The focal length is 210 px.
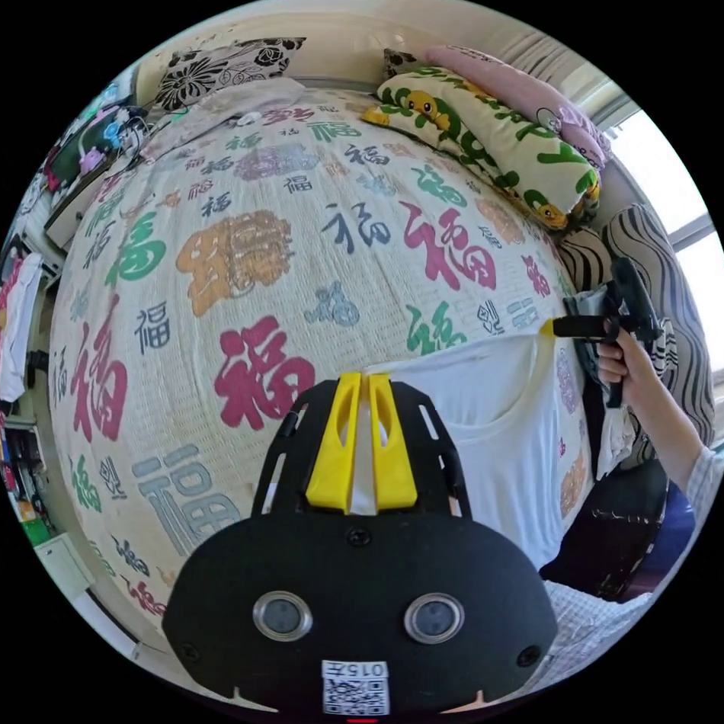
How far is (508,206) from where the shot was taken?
559 millimetres

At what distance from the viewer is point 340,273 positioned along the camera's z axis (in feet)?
1.030

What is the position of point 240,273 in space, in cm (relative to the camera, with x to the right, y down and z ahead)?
(-18.6, -13.6, 28.2)

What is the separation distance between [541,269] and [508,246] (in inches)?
6.92

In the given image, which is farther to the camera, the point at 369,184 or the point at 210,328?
the point at 369,184

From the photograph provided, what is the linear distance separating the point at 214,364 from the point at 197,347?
0.040 metres

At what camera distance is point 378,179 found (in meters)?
0.389

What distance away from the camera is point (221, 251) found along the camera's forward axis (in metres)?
0.283

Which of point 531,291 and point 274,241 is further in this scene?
point 531,291

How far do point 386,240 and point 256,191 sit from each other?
288mm

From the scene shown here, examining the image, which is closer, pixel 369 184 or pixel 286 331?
pixel 286 331

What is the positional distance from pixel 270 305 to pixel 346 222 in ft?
0.679

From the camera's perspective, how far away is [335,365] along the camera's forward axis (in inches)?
11.27

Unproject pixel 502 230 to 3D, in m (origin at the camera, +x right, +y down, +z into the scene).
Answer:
(0.414, -0.394, 0.483)

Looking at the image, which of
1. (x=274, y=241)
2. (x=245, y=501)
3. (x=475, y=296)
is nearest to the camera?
(x=245, y=501)

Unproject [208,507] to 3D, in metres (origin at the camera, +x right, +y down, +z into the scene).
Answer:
(-0.214, 0.199, 0.208)

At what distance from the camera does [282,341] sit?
27.7 centimetres

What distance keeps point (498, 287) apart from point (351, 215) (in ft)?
1.128

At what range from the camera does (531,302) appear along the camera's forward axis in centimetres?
43.5

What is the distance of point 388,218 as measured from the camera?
363 mm

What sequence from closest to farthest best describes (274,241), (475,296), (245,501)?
(245,501) → (274,241) → (475,296)

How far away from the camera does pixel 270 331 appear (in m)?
0.276

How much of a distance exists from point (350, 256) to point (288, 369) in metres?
0.203
